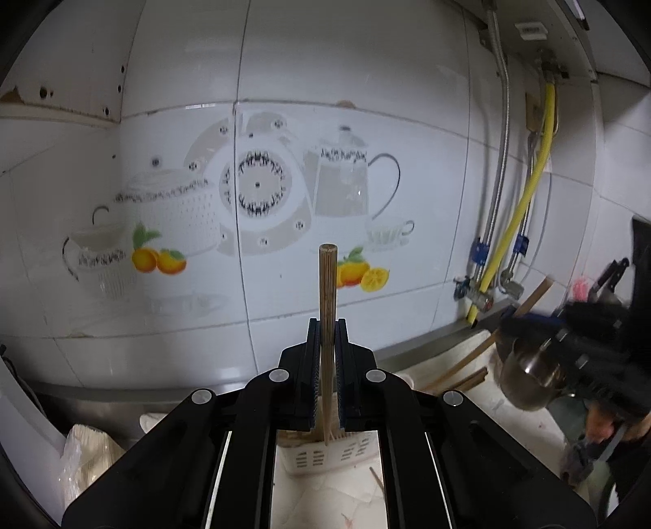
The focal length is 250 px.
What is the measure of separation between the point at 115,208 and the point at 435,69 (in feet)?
1.402

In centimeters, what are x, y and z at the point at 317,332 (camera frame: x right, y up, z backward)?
(-0.5, -3.1, -10.9)

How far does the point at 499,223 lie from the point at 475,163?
0.156 m

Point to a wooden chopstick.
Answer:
(328, 293)

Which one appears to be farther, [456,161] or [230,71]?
[456,161]

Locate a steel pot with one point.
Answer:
[533, 374]

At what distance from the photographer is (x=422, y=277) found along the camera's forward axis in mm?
380

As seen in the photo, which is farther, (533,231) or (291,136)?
(533,231)

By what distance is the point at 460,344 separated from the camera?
18.82 inches

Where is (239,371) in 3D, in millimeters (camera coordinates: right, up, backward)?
(-128, -157, -321)

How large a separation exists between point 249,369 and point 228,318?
0.096 meters

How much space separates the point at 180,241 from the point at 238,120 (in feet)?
0.443

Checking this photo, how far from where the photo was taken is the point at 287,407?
0.070 metres

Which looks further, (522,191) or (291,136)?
(522,191)

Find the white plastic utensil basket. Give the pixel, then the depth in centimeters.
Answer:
[326,458], 25.3 centimeters

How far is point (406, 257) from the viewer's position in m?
0.349

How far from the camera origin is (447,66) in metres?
0.249

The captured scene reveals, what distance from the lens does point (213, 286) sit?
0.853 ft

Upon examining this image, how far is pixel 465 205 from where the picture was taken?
1.175ft

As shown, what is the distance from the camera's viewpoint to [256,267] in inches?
10.69
